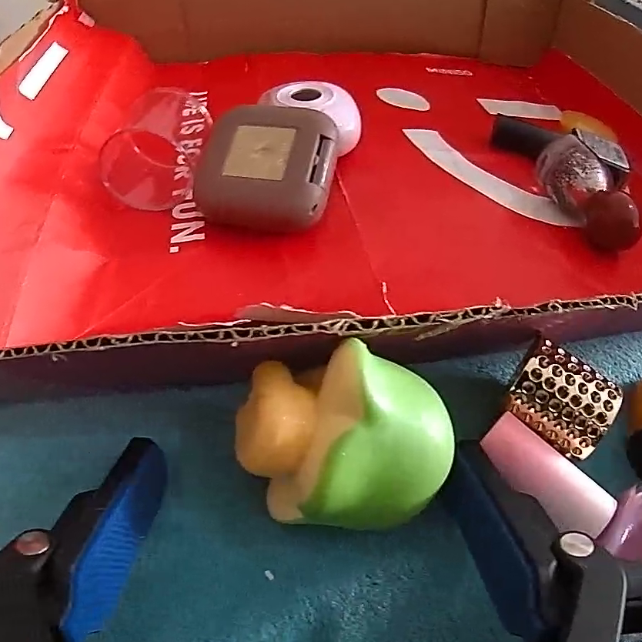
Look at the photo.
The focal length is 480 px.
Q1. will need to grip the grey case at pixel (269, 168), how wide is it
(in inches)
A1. 1.9 inches

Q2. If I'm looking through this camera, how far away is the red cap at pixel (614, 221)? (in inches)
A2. 6.4 inches

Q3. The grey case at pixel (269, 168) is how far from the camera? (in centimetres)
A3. 15.7 centimetres

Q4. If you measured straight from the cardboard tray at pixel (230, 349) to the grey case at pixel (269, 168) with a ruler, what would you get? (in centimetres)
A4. 8.5 centimetres

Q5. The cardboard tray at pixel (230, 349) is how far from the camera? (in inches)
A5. 3.8 inches

